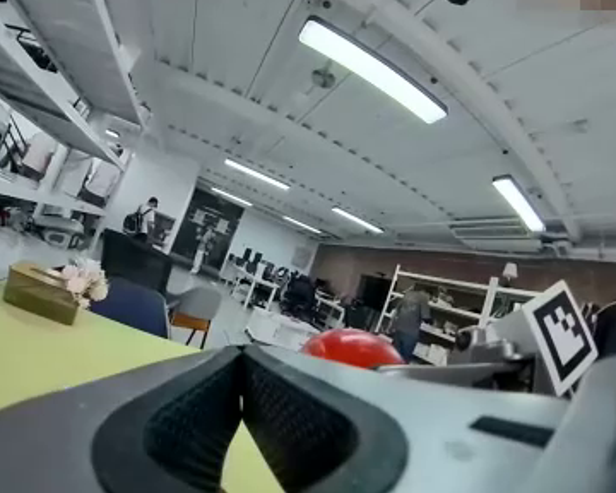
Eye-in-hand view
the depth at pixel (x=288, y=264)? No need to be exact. Depth: 528 centimetres.
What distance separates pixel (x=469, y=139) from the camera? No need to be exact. Maybe 242 centimetres.
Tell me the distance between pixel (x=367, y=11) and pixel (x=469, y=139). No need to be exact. approx 175 centimetres
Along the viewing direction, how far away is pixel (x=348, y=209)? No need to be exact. 501 centimetres, roughly.
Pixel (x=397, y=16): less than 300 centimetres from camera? yes
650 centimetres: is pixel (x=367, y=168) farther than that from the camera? no
